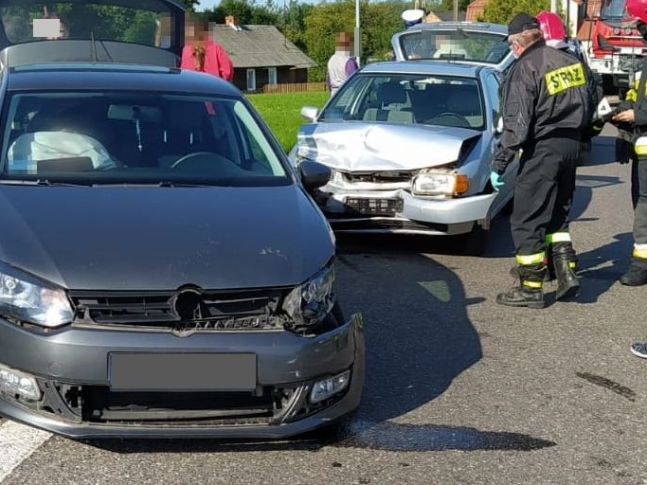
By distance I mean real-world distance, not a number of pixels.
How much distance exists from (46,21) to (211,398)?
6687 mm

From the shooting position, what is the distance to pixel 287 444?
14.7 ft

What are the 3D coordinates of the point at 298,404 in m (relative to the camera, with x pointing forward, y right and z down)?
(4.19, -0.10, 0.66)

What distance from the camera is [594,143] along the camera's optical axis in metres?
18.0

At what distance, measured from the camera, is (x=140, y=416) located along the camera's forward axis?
160 inches

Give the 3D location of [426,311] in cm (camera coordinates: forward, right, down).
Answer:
(666, 67, 45)

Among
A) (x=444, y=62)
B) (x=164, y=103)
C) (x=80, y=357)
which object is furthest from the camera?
(x=444, y=62)

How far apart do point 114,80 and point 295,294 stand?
2.29 meters

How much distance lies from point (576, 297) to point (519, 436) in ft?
9.13

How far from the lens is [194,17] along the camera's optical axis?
10.9 metres

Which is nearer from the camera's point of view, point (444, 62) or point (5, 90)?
point (5, 90)

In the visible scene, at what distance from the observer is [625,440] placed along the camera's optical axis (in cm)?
455

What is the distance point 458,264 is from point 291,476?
14.0 feet

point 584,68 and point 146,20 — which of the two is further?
point 146,20

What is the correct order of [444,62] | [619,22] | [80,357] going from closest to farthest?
[80,357] → [444,62] → [619,22]

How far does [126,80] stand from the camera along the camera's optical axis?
5945 mm

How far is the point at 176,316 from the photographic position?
4050 mm

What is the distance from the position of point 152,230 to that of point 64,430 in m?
0.90

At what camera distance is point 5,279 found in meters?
4.20

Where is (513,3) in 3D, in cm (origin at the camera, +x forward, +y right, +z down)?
(6244, 1174, -1479)

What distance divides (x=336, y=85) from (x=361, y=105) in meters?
4.87

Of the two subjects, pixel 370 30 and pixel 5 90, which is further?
pixel 370 30

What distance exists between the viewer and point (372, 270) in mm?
7805
